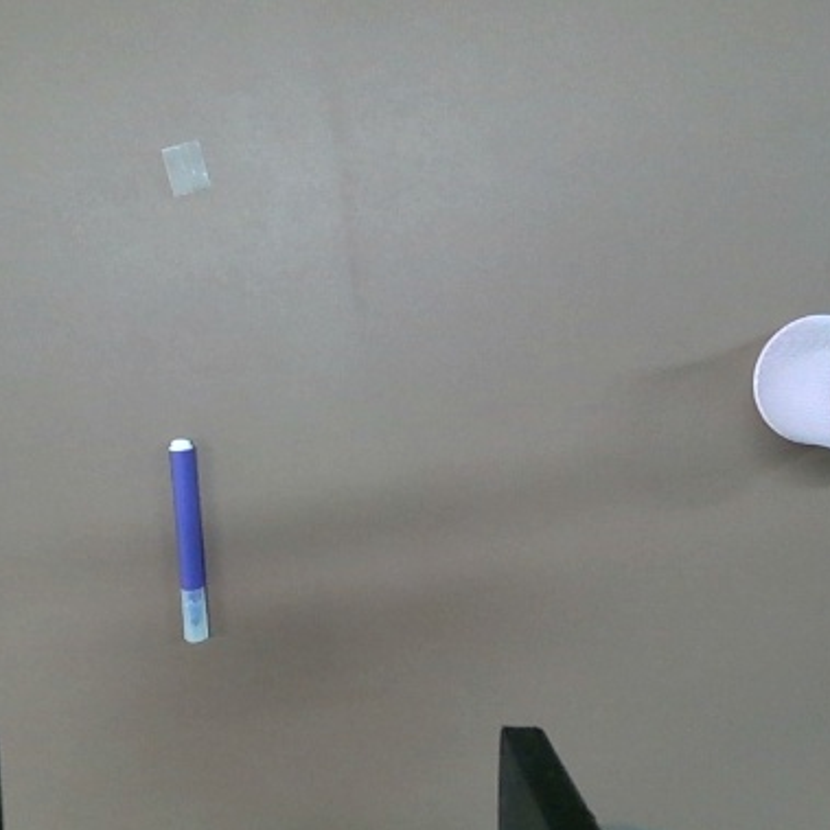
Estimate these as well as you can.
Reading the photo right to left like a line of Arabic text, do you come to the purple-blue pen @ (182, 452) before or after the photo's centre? After
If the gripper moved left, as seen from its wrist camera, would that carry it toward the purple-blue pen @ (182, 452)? Yes
